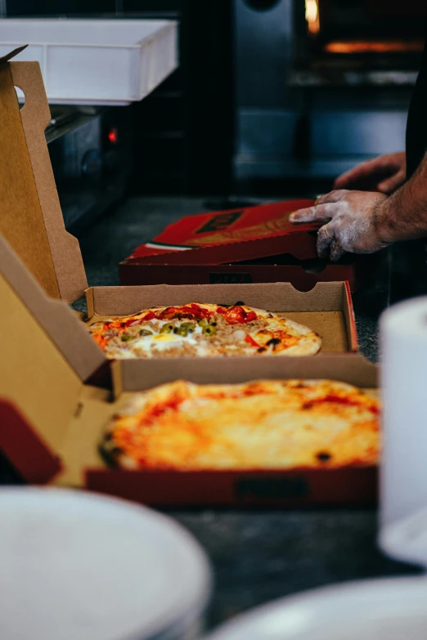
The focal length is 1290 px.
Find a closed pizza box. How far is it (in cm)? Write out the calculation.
Location: (241, 251)
Endpoints: (119, 266), (371, 256)
Apparent span = √((371 - 119)² + (266 - 256)²) = 252 px
Real span ≈ 36.1 cm
Depth = focal length · real span / apparent span = 1290 · 36.1 / 252 = 184.8 cm
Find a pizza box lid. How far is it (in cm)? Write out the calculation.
Location: (232, 237)
Endpoints: (124, 261), (317, 226)
Apparent span = √((317 - 124)² + (261 - 226)²) = 196 px
Real span ≈ 28.4 cm
Depth = focal length · real span / apparent span = 1290 · 28.4 / 196 = 186.9 cm
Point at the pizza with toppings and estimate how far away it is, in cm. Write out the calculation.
Location: (244, 427)
Endpoints: (105, 431), (377, 422)
Apparent span = √((377 - 105)² + (431 - 422)²) = 272 px
Real span ≈ 27.6 cm
Depth = focal length · real span / apparent span = 1290 · 27.6 / 272 = 130.9 cm
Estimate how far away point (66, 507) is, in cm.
111.6
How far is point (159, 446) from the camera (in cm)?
127.6
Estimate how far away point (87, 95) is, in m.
2.066
